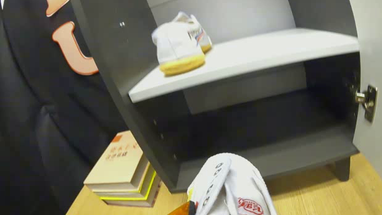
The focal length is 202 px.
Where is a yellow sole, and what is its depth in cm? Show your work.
Pixel: (182, 65)
Opposite edges: (162, 70), (204, 59)
Span in the image = sqrt((204 - 162)^2 + (70 - 59)^2) = 43 px
True span: about 5.6 cm
Depth = focal length * true span / span in the image = 202 * 5.6 / 43 = 26.3 cm
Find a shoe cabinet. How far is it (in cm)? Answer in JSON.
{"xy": [101, 13], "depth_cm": 22.7}
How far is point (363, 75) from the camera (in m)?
0.20
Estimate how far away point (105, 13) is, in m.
0.24
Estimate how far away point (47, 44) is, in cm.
66.0
